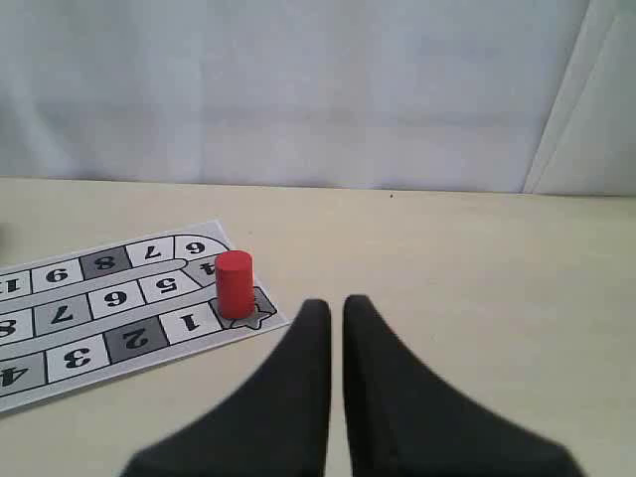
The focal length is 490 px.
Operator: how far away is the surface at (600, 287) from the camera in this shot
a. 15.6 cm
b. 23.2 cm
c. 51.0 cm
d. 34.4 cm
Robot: c.
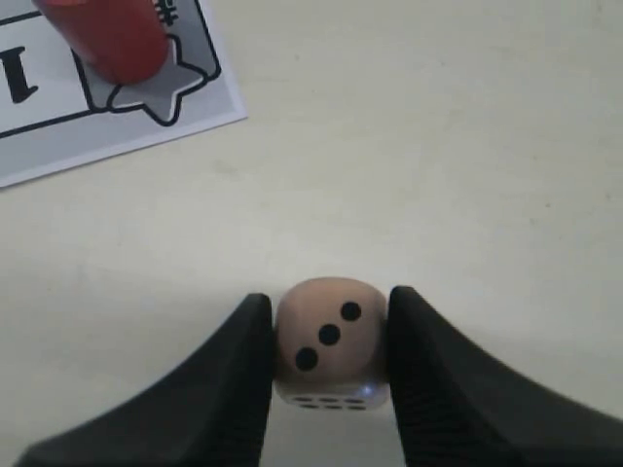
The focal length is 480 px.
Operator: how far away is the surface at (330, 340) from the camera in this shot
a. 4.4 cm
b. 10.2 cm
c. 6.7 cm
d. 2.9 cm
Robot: b.
